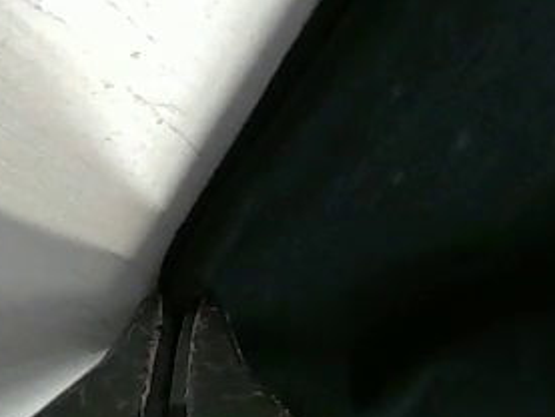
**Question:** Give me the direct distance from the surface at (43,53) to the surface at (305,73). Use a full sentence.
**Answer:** The straight-line distance between the surface at (43,53) and the surface at (305,73) is 54 millimeters.

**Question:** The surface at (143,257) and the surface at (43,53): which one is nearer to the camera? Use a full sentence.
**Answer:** Between the surface at (43,53) and the surface at (143,257), the nearer to the camera turns out to be the surface at (43,53).

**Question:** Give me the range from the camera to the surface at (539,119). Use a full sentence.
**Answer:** Seen from the camera, the surface at (539,119) lies at a depth of 196 millimeters.

